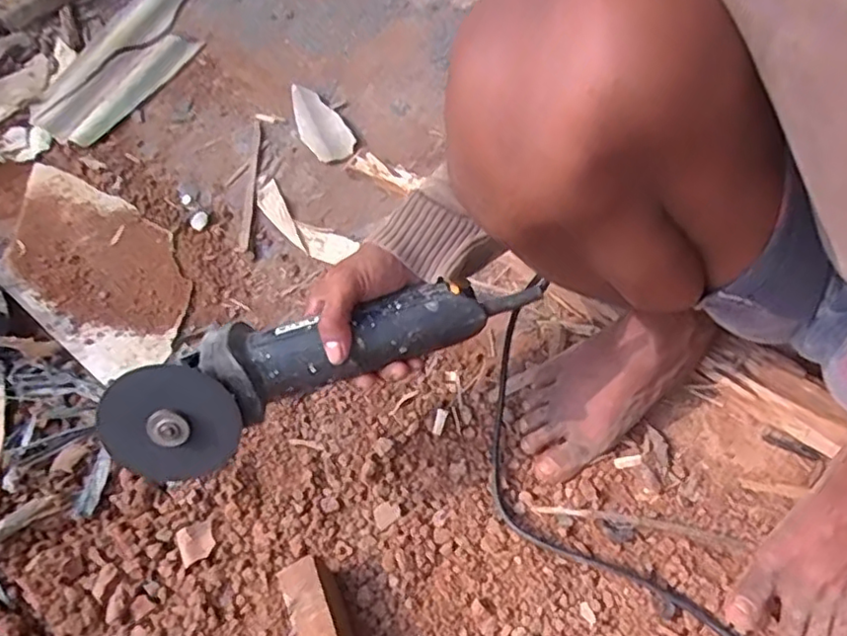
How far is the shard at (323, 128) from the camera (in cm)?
90.4
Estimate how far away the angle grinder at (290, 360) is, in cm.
49.0
